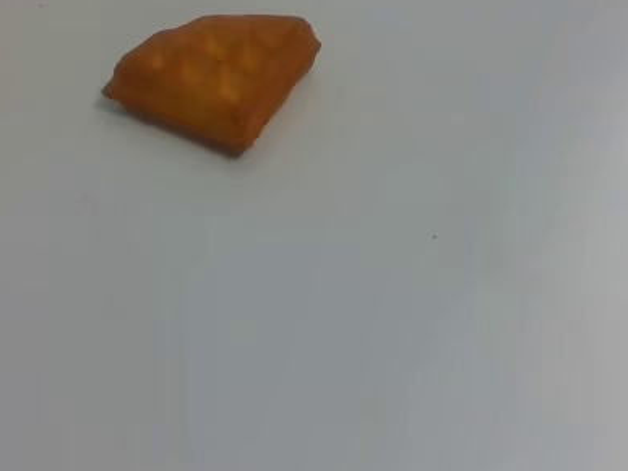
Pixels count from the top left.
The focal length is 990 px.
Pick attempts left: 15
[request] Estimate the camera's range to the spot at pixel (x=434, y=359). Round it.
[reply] About 17 inches.
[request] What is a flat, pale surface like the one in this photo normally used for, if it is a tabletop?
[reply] putting things on
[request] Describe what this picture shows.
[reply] A puffy orange object, like a small pouch or cushion, lies near the top left of a plain, pale grey surface that is otherwise almost empty.
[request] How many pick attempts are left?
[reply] There are 15 pick attempts left.
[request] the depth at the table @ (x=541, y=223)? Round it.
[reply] About 19 inches.
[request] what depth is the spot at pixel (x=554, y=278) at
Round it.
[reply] About 18 inches.
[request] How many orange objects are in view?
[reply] There is one orange object in view.
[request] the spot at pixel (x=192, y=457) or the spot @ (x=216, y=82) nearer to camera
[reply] The spot at pixel (x=192, y=457).
